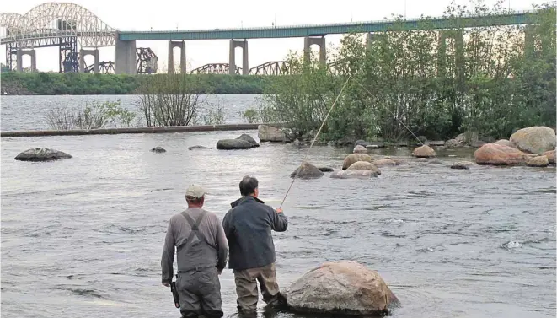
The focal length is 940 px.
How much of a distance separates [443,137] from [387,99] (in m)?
2.95

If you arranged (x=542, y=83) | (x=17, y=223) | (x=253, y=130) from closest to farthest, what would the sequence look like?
(x=17, y=223), (x=542, y=83), (x=253, y=130)

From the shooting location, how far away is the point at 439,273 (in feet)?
40.9

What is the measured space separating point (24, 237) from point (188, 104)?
31.2 m

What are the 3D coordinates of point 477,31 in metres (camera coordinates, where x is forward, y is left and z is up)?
(36.72, -7.76, 4.96)

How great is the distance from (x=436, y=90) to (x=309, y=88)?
5.40m

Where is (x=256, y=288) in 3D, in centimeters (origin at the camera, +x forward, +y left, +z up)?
(1029, 24, -142)

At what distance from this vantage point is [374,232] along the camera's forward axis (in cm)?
1581

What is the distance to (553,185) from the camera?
22.4m

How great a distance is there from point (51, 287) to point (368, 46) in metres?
27.8

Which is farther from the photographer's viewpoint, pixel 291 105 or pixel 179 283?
pixel 291 105

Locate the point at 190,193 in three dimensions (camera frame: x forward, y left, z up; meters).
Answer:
(9.30, 0.87, -0.34)

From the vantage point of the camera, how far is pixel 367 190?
21.7m

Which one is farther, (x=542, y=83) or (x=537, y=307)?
(x=542, y=83)

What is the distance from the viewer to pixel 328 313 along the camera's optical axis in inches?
404

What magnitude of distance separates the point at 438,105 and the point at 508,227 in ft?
69.2

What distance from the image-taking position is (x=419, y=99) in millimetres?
36375

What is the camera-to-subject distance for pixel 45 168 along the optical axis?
28172 millimetres

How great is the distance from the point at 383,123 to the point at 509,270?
23972 millimetres

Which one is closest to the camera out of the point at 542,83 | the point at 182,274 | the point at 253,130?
the point at 182,274

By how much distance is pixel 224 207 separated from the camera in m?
18.9

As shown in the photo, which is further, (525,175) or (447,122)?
(447,122)

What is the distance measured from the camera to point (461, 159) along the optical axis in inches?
1185
